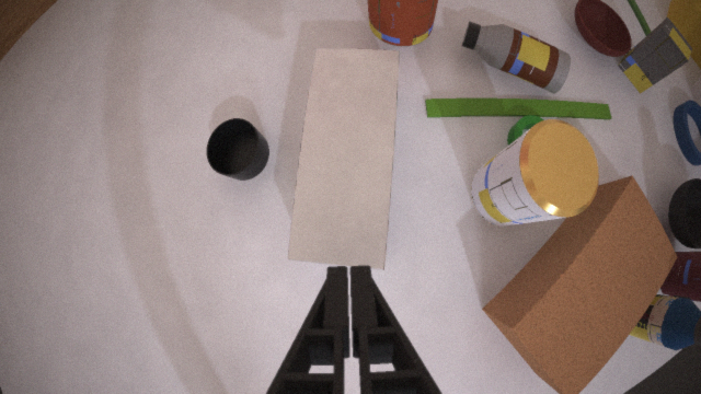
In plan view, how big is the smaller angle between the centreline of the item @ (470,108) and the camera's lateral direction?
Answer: 3°
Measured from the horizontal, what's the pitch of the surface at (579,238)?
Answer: 90°
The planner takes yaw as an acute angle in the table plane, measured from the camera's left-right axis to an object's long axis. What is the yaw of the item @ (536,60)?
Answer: 20°
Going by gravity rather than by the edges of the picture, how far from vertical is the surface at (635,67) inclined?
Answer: 0°
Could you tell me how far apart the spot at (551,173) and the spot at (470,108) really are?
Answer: 14.9 cm
